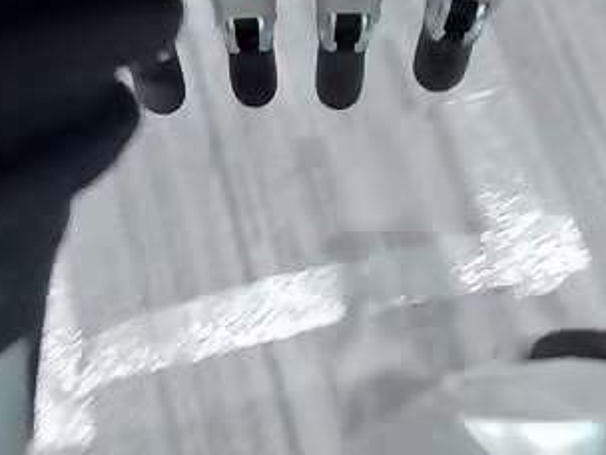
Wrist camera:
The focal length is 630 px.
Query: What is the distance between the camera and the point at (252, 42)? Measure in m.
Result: 0.175 m
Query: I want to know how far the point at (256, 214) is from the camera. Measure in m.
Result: 0.650 m
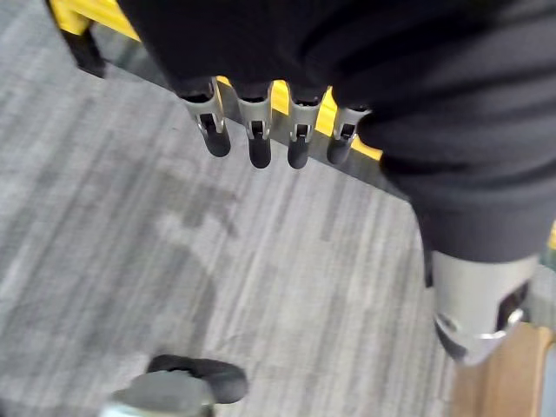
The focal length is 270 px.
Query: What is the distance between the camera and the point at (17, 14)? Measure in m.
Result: 0.518 m
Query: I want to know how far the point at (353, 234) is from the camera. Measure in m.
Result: 0.708 m
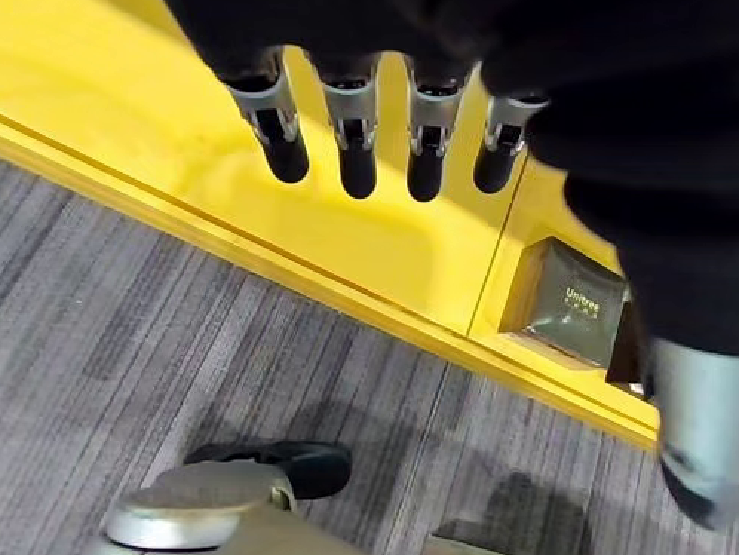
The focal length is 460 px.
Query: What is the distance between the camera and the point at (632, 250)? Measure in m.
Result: 0.060 m
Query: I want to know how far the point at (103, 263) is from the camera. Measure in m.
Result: 0.531 m
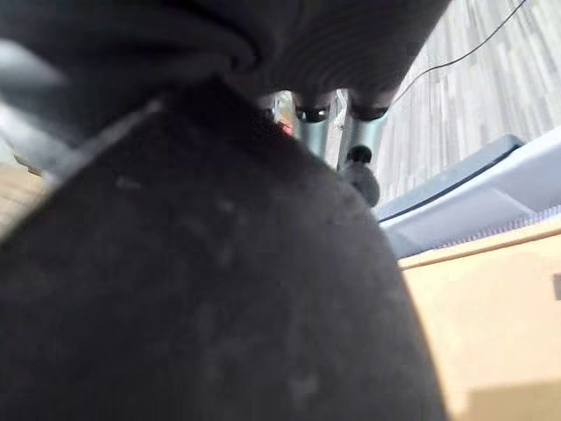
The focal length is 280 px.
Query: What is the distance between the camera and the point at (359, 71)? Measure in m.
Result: 0.082 m
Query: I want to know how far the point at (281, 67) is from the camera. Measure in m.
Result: 0.073 m
